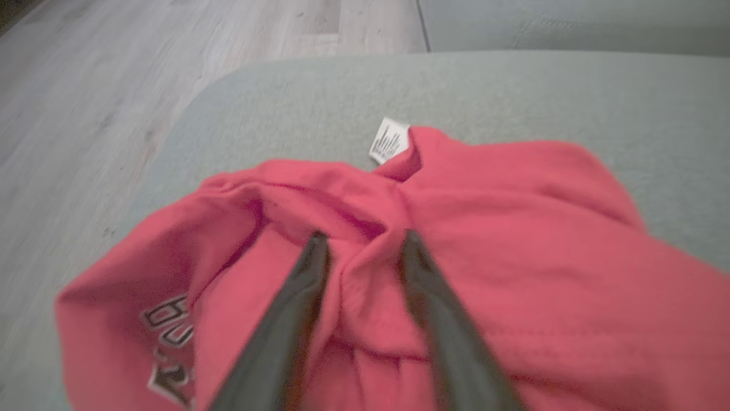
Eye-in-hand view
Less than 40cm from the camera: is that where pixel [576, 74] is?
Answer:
Yes.
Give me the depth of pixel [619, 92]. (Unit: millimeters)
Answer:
Roughly 223mm.
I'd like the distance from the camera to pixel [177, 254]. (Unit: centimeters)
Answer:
10.2cm.
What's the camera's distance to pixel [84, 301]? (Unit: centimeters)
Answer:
8.3cm or so.
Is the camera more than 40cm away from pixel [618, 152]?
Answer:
No.
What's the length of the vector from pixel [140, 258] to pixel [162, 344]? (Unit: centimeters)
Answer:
Just about 3.2cm.
